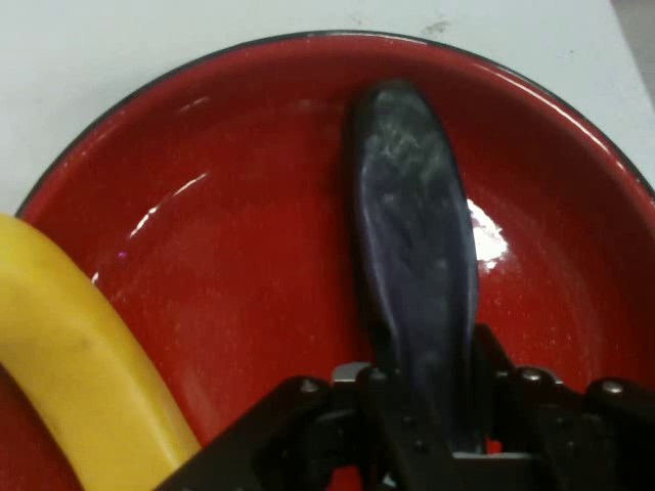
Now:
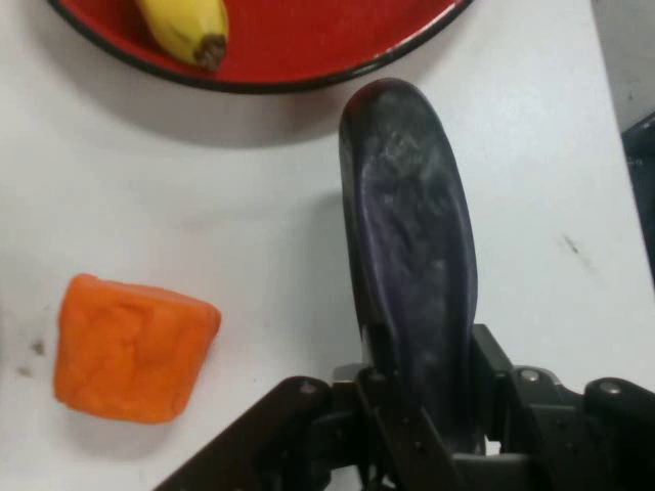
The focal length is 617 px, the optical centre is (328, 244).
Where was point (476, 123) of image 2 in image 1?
out of view
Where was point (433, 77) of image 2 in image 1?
out of view
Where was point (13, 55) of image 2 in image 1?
out of view
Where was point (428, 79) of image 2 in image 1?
out of view
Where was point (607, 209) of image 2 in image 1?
out of view
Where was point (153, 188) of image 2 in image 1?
out of view
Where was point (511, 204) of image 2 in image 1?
out of view
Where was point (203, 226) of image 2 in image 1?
out of view
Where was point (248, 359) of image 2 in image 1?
out of view
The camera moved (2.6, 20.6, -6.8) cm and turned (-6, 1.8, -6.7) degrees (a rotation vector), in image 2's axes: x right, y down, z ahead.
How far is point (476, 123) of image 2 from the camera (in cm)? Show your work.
Same point in image 1: out of view, so can't triangulate
Depth ~ 28.2 cm
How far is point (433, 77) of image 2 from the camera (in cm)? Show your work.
Same point in image 1: out of view, so can't triangulate
Depth ~ 28.4 cm
